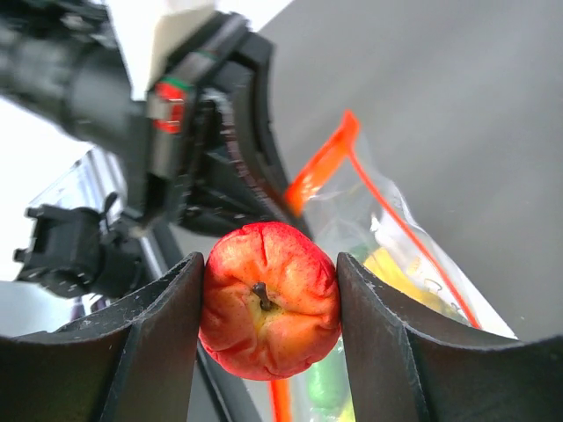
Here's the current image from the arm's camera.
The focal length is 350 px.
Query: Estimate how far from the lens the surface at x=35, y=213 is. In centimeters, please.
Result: 34.5
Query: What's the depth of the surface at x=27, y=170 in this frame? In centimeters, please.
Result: 61.5
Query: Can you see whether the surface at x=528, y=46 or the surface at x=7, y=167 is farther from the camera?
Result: surface at x=7, y=167
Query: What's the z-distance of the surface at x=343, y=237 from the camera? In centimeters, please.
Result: 36.8
